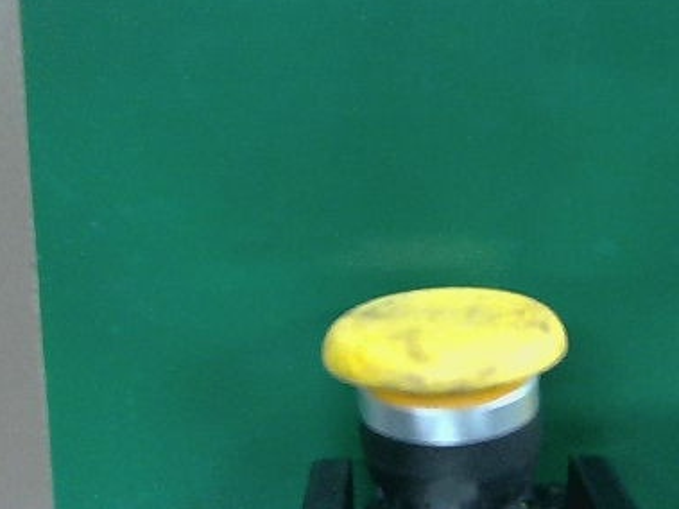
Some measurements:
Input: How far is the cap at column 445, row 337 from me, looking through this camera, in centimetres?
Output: Around 13.6 cm.
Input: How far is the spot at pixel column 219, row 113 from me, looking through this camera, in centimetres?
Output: Around 14.6 cm.
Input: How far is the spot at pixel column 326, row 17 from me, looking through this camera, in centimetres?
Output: Around 14.2 cm.
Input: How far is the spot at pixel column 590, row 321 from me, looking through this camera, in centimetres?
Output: Around 15.4 cm.
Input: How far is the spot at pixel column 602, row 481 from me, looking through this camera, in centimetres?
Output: Around 14.4 cm.
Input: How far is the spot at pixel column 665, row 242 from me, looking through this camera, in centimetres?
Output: Around 15.0 cm.
